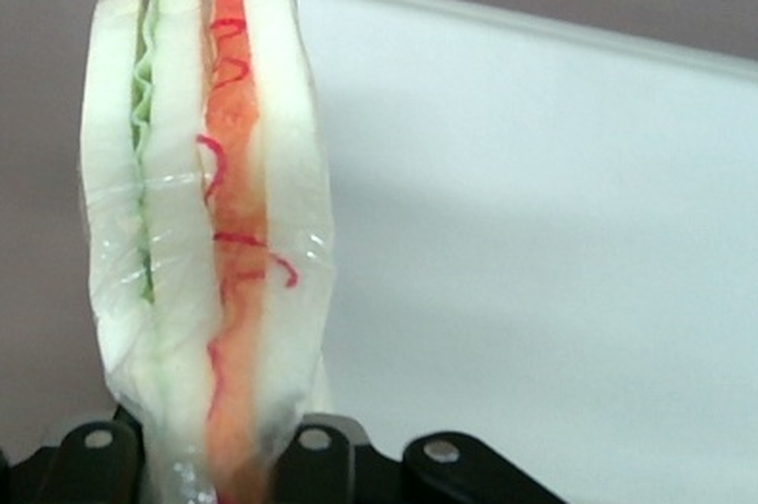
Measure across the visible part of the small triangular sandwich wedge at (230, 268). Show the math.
True span ≈ 4.3 cm
Edges: (91, 279), (331, 261)
Span in the image = √((331 - 91)² + (279 - 261)²) = 241 px
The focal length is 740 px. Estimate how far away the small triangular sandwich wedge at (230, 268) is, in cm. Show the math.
Depth = focal length × true span / span in the image = 740 × 4.3 / 241 = 13.2 cm
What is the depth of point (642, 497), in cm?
40.4
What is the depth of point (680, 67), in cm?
37.0
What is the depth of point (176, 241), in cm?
13.1
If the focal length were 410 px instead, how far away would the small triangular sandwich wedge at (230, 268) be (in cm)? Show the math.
Depth = focal length × true span / span in the image = 410 × 4.3 / 241 = 7.3 cm
